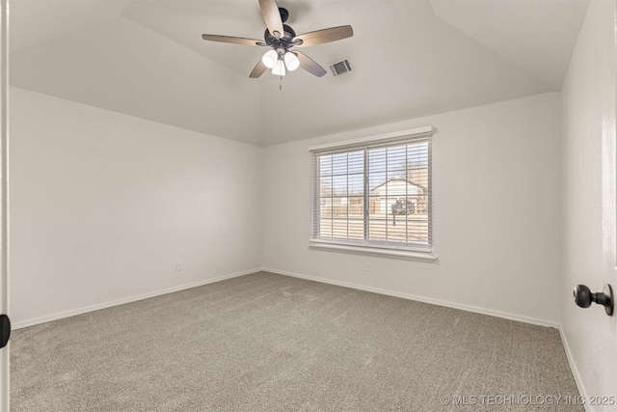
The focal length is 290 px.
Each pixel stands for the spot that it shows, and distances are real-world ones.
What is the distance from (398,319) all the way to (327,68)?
9.85 ft

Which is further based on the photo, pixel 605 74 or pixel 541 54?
pixel 541 54

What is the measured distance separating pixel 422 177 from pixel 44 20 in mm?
4082

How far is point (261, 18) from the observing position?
2773mm

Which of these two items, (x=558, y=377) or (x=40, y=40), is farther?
(x=40, y=40)

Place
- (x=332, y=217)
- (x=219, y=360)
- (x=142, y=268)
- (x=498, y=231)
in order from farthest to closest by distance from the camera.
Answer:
(x=332, y=217), (x=142, y=268), (x=498, y=231), (x=219, y=360)

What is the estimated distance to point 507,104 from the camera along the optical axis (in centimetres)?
312

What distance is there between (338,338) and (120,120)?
3642 millimetres

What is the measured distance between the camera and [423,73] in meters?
3.19

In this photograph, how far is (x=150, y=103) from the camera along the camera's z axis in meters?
3.66

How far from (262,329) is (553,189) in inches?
127

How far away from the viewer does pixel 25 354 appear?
2291 mm

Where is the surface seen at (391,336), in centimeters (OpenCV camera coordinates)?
(77, 120, 264)

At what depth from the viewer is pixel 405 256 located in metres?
3.77

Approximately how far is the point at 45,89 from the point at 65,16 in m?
0.97

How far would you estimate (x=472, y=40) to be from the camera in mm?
2719

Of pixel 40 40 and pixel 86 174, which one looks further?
pixel 86 174

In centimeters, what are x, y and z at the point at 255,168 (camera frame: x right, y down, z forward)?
(-98, -70, 537)

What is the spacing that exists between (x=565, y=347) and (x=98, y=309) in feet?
15.4

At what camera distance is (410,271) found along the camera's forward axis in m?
3.76

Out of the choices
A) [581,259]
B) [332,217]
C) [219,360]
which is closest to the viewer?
[581,259]

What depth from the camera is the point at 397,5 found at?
8.38 ft

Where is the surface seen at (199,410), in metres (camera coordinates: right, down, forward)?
(-0.65, 1.20, 1.69)
